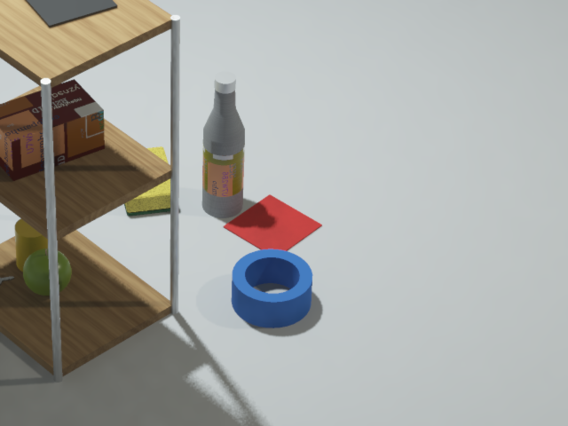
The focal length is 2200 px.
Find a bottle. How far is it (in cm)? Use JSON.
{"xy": [224, 152], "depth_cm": 312.4}
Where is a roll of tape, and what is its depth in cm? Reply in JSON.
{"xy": [270, 303], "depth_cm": 299.4}
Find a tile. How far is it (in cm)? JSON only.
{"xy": [272, 224], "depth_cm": 318.9}
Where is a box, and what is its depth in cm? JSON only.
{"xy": [68, 130], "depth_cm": 285.1}
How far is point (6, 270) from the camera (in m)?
3.075
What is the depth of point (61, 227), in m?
2.780
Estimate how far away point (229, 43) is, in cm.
354.3
